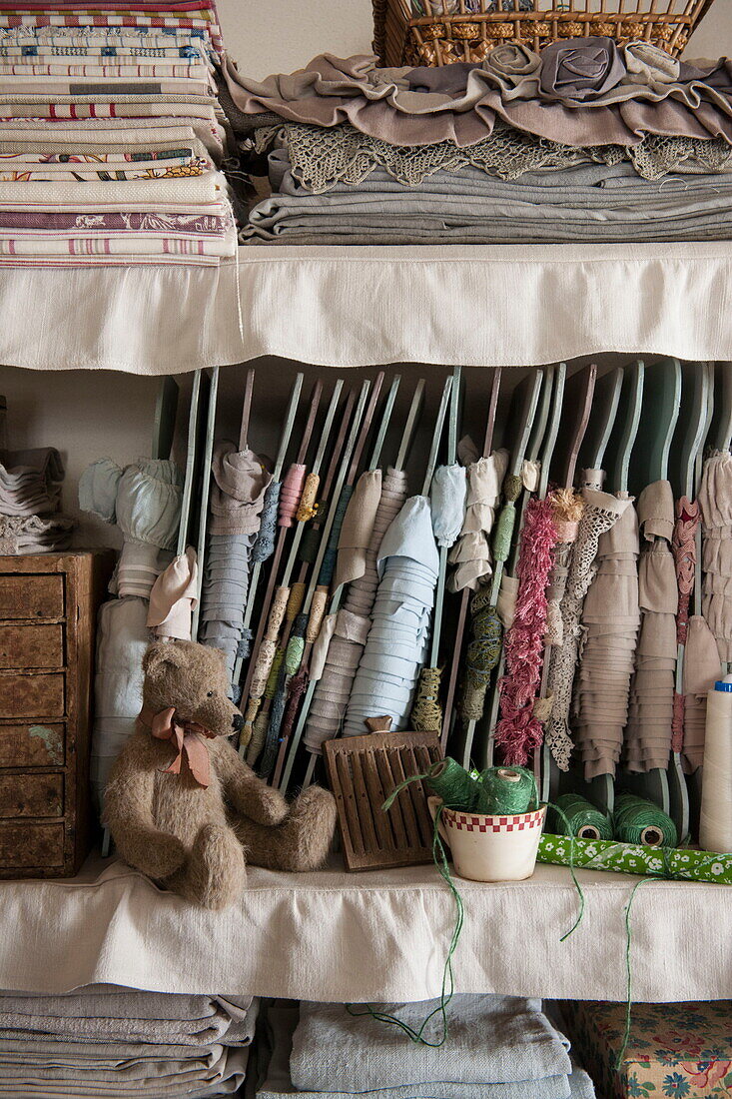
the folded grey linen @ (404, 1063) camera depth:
38.9 inches.
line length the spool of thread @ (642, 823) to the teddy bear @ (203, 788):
16.6 inches.
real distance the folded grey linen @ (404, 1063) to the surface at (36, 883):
14.3 inches.
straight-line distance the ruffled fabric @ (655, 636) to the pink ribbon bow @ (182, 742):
18.4 inches.
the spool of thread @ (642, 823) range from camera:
43.1 inches.
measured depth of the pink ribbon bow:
40.0 inches.
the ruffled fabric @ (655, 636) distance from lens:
43.9 inches.
